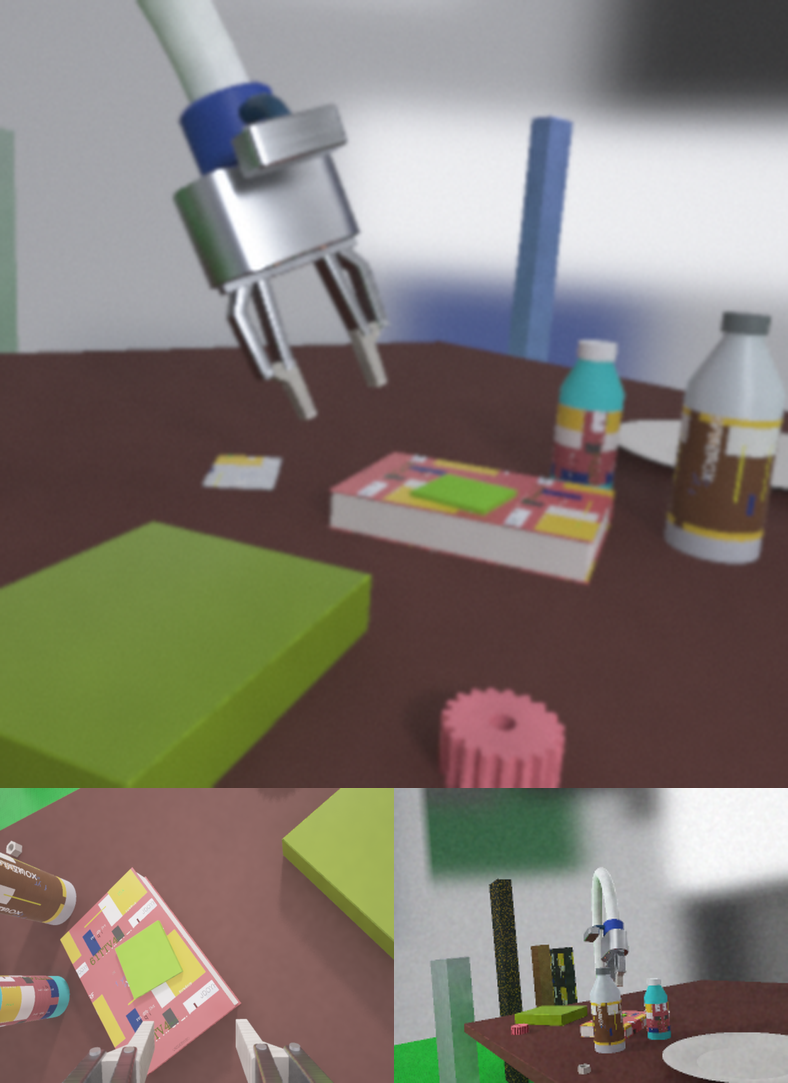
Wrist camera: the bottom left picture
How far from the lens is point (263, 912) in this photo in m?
0.230

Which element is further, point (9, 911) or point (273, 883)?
point (9, 911)

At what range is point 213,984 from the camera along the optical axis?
210 millimetres

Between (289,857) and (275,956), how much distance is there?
9.0 centimetres

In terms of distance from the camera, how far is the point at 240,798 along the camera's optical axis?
0.842ft

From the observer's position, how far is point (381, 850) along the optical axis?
17.7 cm

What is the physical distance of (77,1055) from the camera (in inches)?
11.06

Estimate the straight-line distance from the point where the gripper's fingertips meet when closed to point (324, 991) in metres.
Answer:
0.120

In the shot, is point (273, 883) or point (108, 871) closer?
point (273, 883)

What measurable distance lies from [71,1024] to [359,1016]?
296mm

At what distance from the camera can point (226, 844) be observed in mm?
254

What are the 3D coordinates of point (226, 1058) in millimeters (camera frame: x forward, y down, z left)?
(222, 112, -26)

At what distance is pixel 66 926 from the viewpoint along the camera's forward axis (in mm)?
318

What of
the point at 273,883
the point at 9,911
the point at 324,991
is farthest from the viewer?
the point at 9,911

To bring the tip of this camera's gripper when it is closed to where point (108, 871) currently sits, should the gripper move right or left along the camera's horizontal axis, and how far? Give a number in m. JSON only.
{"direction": "left", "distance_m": 0.109}

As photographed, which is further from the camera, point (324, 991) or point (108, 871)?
point (108, 871)

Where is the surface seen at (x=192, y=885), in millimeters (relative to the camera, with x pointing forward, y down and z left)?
(261, -53, 5)

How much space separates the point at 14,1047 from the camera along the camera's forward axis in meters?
0.318

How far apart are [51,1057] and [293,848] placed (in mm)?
345

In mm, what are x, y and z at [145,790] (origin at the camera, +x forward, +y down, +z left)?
(305, -181, 64)

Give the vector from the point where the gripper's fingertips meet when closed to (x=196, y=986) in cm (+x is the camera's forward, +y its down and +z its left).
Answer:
(6.6, -1.5, -0.1)

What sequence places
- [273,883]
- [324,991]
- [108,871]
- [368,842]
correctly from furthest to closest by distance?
[108,871] > [273,883] > [324,991] > [368,842]

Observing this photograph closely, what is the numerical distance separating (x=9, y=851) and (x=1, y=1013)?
26.1cm

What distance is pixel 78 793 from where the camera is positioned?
34.9 centimetres

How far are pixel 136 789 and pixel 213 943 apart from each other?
22.5cm
